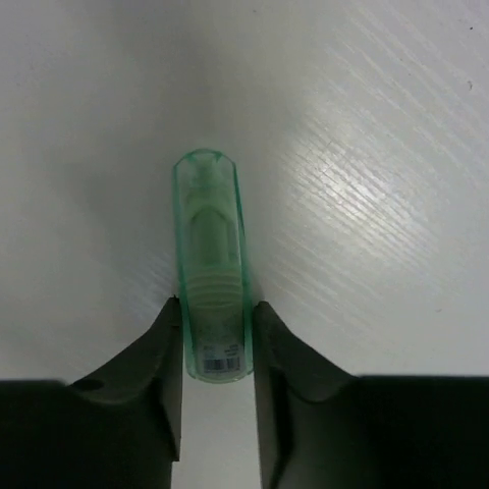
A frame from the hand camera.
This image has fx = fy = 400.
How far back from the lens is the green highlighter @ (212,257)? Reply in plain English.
As far as I can tell, the green highlighter @ (212,257) is 13cm from the camera.
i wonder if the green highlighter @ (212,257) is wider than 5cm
No
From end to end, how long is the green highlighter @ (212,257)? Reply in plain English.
A ruler laid along the green highlighter @ (212,257) would read about 8cm.
